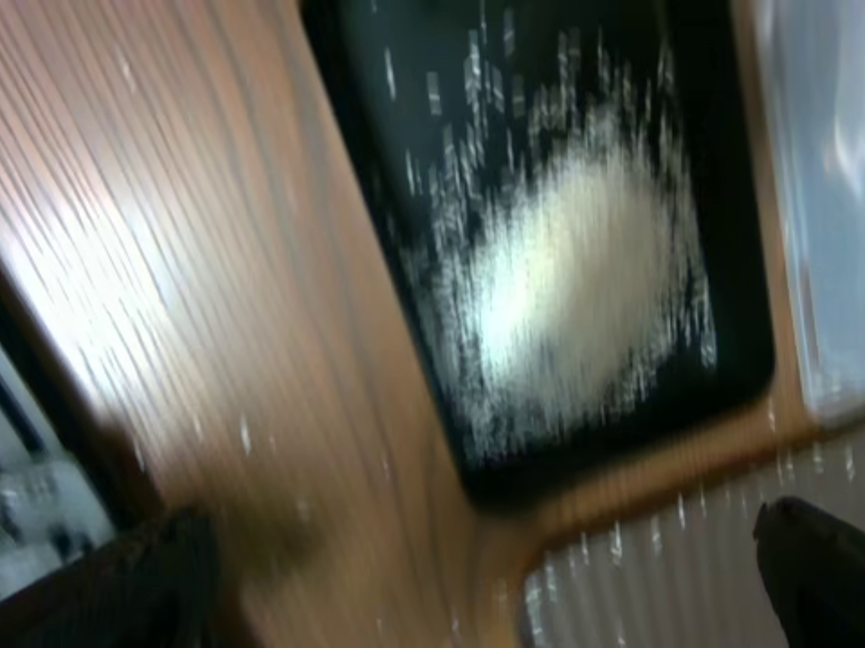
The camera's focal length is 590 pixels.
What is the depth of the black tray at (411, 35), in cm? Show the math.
Physical size: about 18.8 cm
Opposite edges: (388, 261), (746, 138)
Size in pixels = sqrt((746 - 388)^2 + (261 - 138)^2) = 379 px
Distance from the camera = focal length * physical size / size in pixels = 590 * 18.8 / 379 = 29.3 cm
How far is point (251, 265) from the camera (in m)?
0.279
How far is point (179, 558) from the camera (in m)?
0.085
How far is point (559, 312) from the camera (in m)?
0.322
